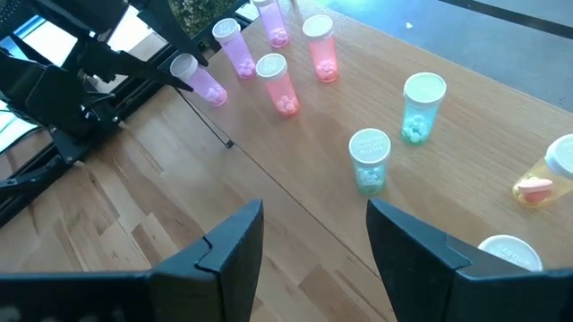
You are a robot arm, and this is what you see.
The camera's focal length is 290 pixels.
Operator: 100 mm — is point (452, 182) closer than that to the camera? True or false?
Robot: False
Operator: How much distance separates the camera from point (129, 65), in millimetres?
Robot: 264 mm
Operator: What is the range offset of point (99, 219) behind point (268, 301), in millimetres?
Robot: 122 mm
Operator: What's the depth to point (122, 87), in millimetres?
Robot: 594 mm
Operator: Estimate the distance from the camera to point (94, 182). In millimetres, please.
Robot: 519 mm
Operator: does point (208, 25) sit further than 200 mm away from the lens
True or false?
Robot: True
